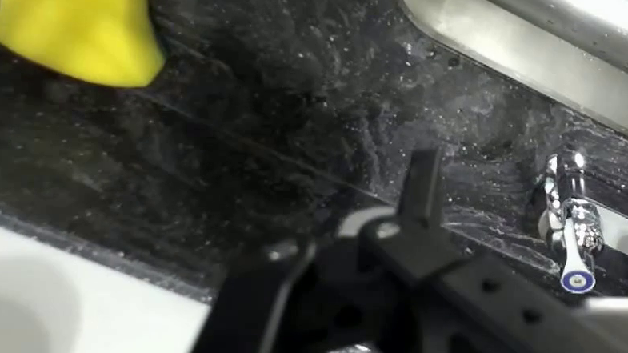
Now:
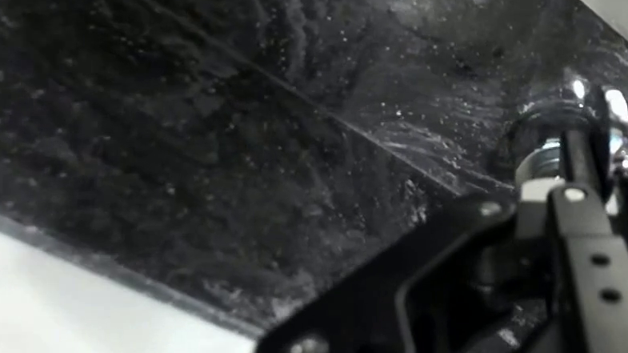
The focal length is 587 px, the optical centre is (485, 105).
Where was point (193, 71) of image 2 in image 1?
[310, 194]
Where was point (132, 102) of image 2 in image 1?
[277, 220]
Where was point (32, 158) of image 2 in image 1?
[228, 261]
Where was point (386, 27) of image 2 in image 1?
[428, 141]
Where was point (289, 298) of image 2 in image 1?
hidden
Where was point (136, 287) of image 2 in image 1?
hidden
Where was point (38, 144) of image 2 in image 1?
[230, 253]
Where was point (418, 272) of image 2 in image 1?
on the gripper
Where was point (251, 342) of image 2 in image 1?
out of view
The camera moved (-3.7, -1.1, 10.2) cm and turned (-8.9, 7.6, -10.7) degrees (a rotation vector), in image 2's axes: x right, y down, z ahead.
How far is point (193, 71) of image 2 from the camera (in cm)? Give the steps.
In image 1: (310, 194)
Lens distortion: small
Corrected for the turn = (310, 194) rotated by (8.9, -7.6, 10.7) degrees = (217, 62)
Disparity in x = 217 - 193 = 24 px
Pixels from centre = 217 - 485 = -268 px
Depth = (focal length * move right - pixels from centre * move ahead) / disparity = (587 * (-3.7) - (-268) * 10.2) / 24 = (-2171.9 - (-2733.6)) / 24 = 561.7 / 24 = 23.4 cm
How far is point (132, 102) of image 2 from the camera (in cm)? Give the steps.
In image 1: (277, 220)
Lens distortion: small
Corrected for the turn = (277, 220) rotated by (8.9, -7.6, 10.7) degrees = (178, 82)
Disparity in x = 178 - 132 = 46 px
Pixels from centre = 178 - 485 = -307 px
Depth = (focal length * move right - pixels from centre * move ahead) / disparity = (587 * (-3.7) - (-307) * 10.2) / 46 = (-2171.9 - (-3131.4)) / 46 = 959.5 / 46 = 20.9 cm
